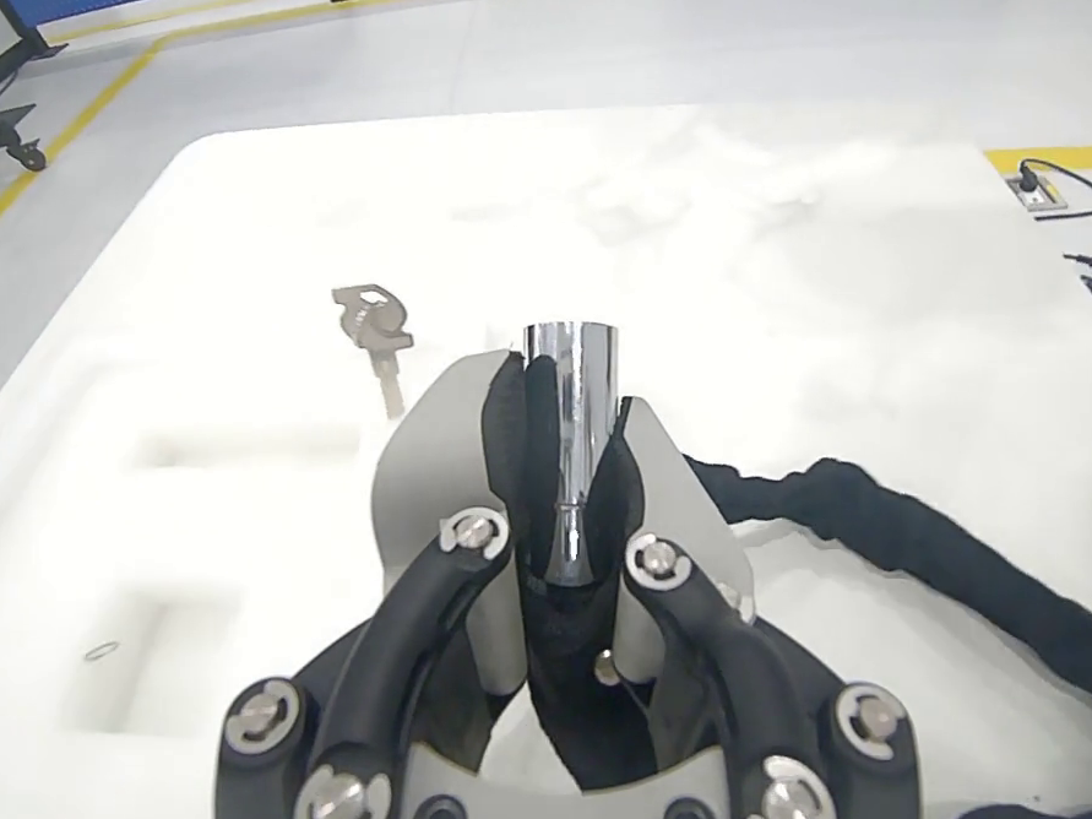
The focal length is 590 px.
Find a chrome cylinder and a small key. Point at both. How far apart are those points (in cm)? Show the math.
Chrome cylinder: at (570, 359), depth ~ 12.9 cm
Small key: at (374, 319), depth ~ 21.6 cm
Offset in the image plane ~ 7.6 cm
Depth offset = 21.6 - 12.9 = 8.7 cm
Straight-line distance = sqrt(offset in the image plane**2 + depth offset**2) = sqrt(7.6**2 + 8.7**2) = 11.6 cm
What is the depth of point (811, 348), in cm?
29.1
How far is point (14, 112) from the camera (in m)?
2.133
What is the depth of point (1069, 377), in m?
0.269
